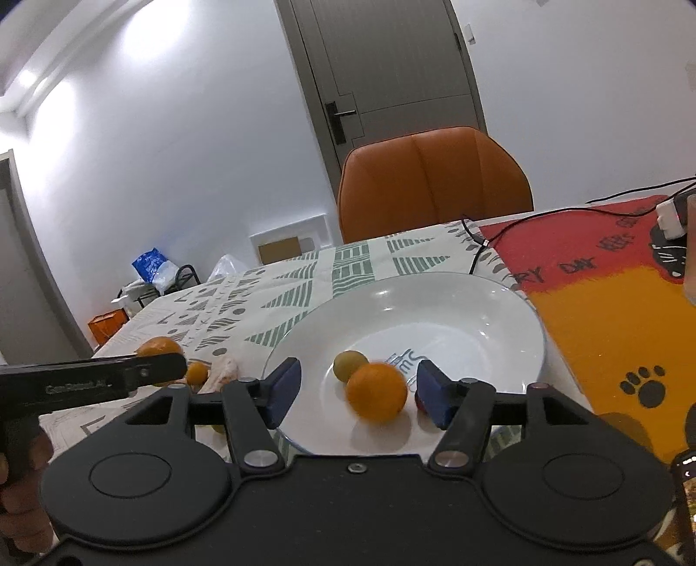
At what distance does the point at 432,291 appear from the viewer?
29.6cm

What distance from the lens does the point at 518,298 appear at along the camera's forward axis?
0.229m

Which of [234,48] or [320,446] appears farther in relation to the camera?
[234,48]

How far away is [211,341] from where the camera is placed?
0.373 meters

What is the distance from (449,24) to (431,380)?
188.3 centimetres

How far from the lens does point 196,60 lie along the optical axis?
1.341m

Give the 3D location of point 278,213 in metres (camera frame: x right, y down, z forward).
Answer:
(-0.442, -0.414, 1.751)

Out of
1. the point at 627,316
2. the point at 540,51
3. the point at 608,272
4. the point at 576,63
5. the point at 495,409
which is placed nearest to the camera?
the point at 495,409

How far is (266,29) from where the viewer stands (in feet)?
4.208

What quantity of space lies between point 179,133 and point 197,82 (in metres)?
0.321

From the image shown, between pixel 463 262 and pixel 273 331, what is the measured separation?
24.2cm

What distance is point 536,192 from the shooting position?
3.903 ft

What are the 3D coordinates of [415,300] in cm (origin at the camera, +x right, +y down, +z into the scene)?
(5.4, 1.2, 30.0)

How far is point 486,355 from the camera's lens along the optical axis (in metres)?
0.226

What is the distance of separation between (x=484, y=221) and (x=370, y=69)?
1.344m

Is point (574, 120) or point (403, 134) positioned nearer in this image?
point (574, 120)

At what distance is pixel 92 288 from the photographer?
1.996 meters

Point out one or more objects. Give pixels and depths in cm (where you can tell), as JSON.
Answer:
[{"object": "yellow-green fruit", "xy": [348, 365]}, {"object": "blurred orange", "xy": [376, 393], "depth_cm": 19.1}, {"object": "plate", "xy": [479, 314], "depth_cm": 25.6}]
